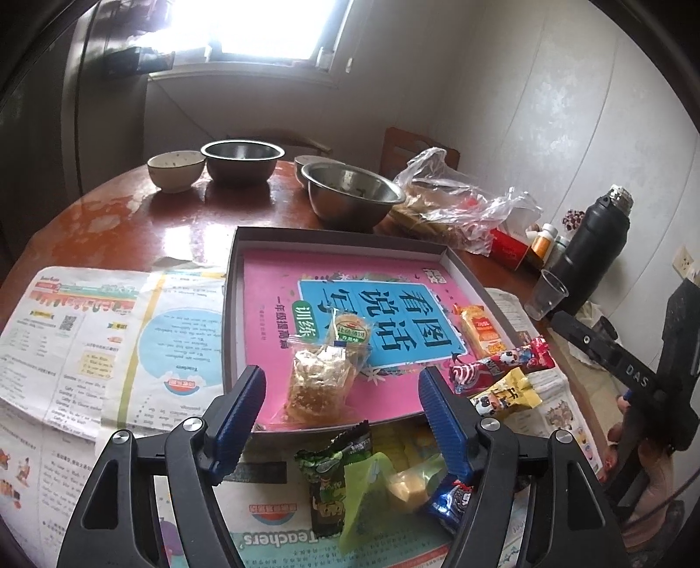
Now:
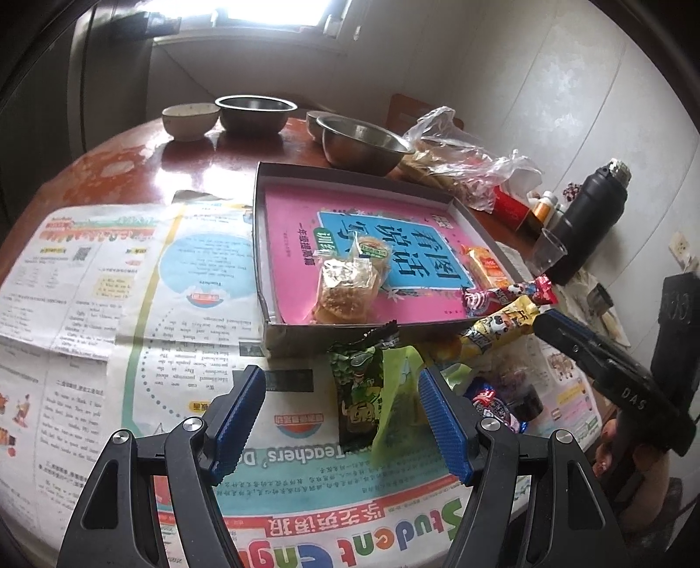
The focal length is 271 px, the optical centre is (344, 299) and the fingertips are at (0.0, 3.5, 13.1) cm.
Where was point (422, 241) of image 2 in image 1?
[411, 305]
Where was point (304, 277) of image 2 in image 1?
[279, 364]
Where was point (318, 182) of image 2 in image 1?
[300, 244]
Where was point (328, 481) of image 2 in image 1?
[301, 562]
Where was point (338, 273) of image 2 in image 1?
[309, 369]
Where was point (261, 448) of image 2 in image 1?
[237, 533]
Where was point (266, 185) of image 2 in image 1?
[245, 251]
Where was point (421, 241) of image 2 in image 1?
[410, 304]
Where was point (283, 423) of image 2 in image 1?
[257, 512]
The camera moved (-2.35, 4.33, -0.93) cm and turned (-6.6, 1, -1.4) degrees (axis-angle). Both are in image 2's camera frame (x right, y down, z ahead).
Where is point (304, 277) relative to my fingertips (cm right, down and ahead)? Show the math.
Match in image 1: (279, 364)
Lens distortion: small
With the camera's turn undone = (279, 364) rotated by (6.6, -1, 1.4) degrees = (274, 330)
Shift in y = 330 - 277 = 53 px
Pixels from centre = 330 - 299 = 31 px
Depth = (focal length * move down - pixels from centre * move ahead) / shift = (271 * 4.33 - 31 * (-0.93)) / 53 = (1173.43 - (-28.83)) / 53 = 1202.26 / 53 = 22.7 cm
Right of the camera = (x - centre x) * depth / focal length = (304 - 344) * 22.7 / 271 = -3.4 cm
Down from the camera = (y - centre y) * depth / focal length = (277 - 299) * 22.7 / 271 = -1.8 cm
Offset = (right, down, depth) - fingertips = (-3.4, -1.8, 22.7) - (0.0, 3.5, 13.1) = (-3.4, -5.3, 9.6) cm
Between the fingers? no
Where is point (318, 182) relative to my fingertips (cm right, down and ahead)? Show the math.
Match in image 1: (300, 244)
Lens distortion: too large to triangulate
Depth ≈ 31.3 cm
Right of the camera ≈ -3.2 cm
Down from the camera ≈ -14.6 cm
Offset = (right, down, depth) - fingertips = (-3.2, -14.6, 31.3) - (0.0, 3.5, 13.1) = (-3.2, -18.1, 18.2) cm
Between the fingers? no
